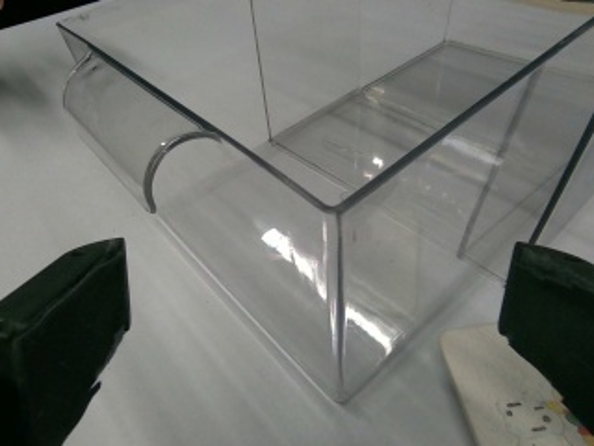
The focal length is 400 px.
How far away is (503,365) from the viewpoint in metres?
0.146

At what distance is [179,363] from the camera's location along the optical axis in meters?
0.159

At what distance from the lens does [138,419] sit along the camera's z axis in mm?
145

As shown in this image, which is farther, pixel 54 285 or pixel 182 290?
pixel 182 290

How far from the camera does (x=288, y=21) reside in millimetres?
211

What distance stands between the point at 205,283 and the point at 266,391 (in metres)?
0.059

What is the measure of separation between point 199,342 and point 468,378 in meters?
0.102

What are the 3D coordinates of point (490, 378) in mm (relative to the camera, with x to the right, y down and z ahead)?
(67, 53, 143)

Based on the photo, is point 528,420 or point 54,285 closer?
point 54,285

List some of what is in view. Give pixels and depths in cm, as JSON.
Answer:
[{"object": "small white card", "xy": [509, 394], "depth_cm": 13.8}]

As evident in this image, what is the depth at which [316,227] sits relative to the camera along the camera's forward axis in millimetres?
72

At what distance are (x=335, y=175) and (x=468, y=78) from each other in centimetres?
13.7

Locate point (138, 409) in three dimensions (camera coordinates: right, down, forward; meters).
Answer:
(-0.059, 0.070, 0.147)

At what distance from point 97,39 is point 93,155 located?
0.128m

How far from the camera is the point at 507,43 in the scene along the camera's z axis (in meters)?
0.295

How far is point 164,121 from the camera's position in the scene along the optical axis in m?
0.091

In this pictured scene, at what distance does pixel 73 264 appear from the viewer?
7.0cm

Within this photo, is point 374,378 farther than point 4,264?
No
